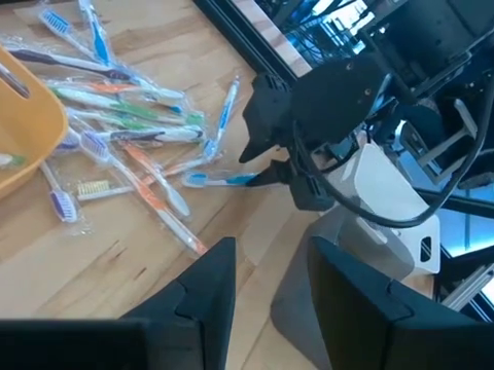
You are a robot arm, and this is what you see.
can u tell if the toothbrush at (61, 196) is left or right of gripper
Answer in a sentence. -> In the photo, the toothbrush at (61, 196) is found to the left of the gripper.
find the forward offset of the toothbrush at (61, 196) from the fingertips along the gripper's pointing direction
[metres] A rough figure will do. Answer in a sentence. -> Only counting the approach direction, the toothbrush at (61, 196) is forward of the fingertip plane by 0.18 meters.
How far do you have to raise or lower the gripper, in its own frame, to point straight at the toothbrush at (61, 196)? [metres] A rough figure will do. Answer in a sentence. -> The TCP, moving up or down in the gripper frame to center on the toothbrush at (61, 196), needs to go 0.05 meters down.
